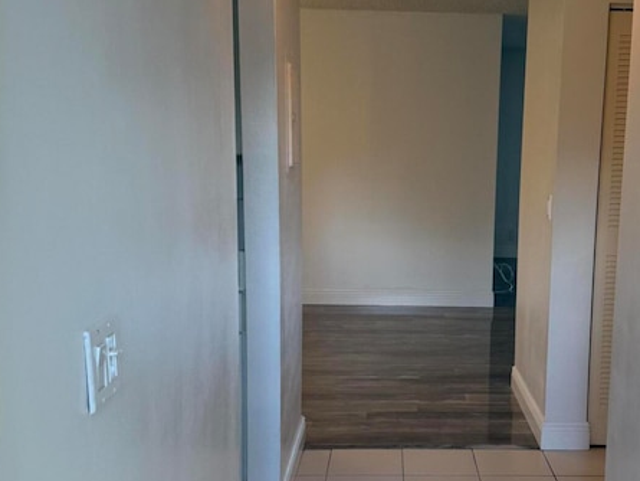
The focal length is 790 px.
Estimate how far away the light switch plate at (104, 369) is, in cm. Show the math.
Endpoints: (93, 329), (97, 413)
Actual size: about 11.3 cm
Size in pixels = sqrt((97 - 93)^2 + (413 - 329)^2) = 84 px
Depth = focal length * actual size / size in pixels = 790 * 11.3 / 84 = 106.3 cm
